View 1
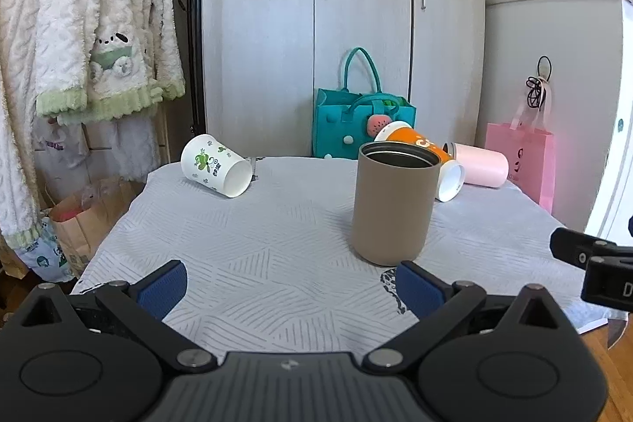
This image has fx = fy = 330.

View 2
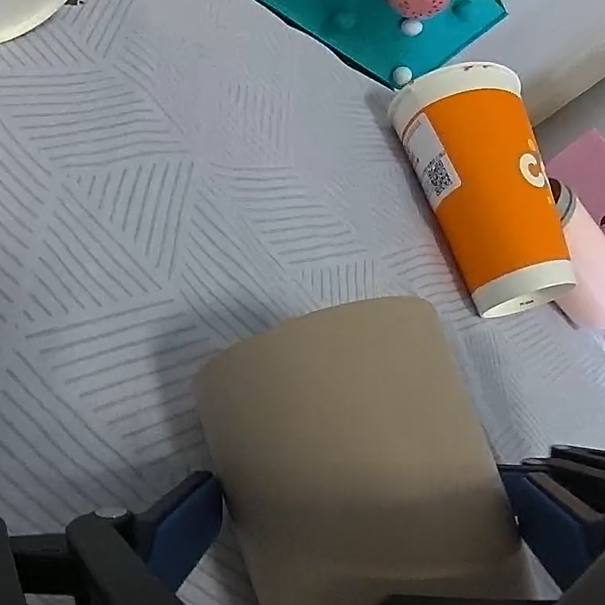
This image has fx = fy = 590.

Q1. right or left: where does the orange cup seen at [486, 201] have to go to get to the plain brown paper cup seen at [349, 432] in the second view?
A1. left

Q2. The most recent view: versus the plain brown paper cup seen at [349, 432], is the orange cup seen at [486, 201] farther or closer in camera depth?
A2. farther

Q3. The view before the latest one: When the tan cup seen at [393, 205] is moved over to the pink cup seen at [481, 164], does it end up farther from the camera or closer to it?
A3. farther

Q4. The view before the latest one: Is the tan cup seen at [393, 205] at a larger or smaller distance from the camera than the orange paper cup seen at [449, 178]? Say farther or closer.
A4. closer

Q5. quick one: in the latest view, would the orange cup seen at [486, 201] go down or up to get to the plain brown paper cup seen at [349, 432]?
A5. down

